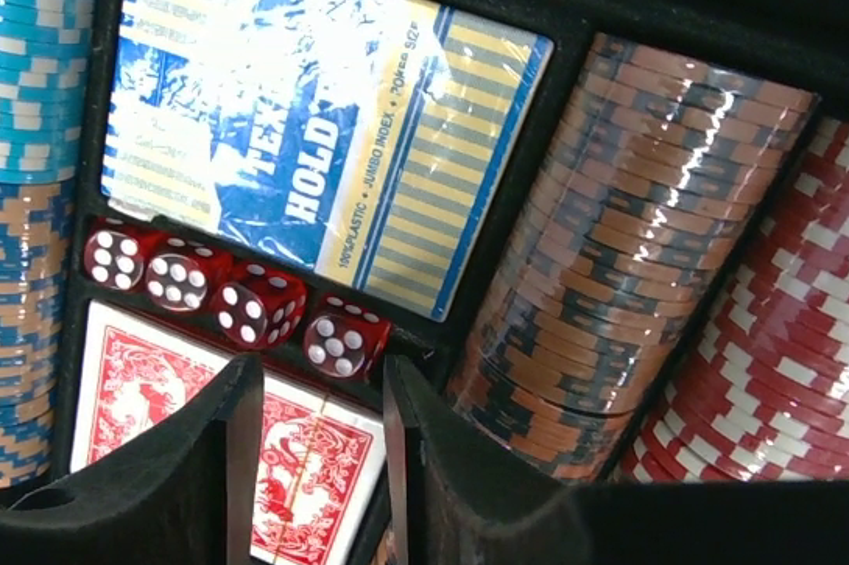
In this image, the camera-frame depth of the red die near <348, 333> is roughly 164 mm.
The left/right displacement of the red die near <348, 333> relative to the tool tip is 5 mm right.
